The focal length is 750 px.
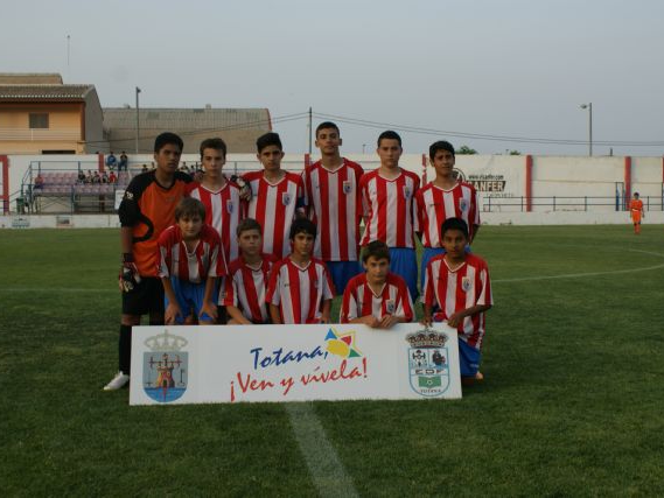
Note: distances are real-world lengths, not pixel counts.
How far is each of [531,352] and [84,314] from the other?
4675 millimetres

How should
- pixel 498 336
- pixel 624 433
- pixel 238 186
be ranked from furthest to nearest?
1. pixel 498 336
2. pixel 238 186
3. pixel 624 433

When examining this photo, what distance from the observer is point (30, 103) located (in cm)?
4537

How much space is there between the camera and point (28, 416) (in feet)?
13.5

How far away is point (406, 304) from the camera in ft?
16.3

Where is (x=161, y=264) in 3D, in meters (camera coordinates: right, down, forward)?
(-1.09, 0.10, 4.83)

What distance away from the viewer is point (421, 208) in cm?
564

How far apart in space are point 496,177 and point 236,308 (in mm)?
39365

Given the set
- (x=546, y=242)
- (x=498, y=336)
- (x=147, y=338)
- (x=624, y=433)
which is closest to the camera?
(x=624, y=433)

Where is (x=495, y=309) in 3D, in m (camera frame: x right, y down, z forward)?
(1.79, 0.66, 8.18)

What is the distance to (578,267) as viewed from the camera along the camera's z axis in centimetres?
1296

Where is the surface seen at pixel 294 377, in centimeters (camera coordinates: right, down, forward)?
(-22, 77, 450)

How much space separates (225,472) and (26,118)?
46851 mm

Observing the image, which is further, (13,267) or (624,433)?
(13,267)

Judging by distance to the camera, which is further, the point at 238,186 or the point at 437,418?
the point at 238,186

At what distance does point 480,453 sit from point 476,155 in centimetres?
4070

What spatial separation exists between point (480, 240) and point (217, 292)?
16.7m

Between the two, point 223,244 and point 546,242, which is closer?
point 223,244

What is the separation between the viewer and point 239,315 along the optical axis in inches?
198

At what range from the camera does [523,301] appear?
8757mm

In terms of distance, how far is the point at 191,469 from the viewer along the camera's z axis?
10.8ft

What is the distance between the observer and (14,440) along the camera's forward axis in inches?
147

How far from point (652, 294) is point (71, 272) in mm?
8769
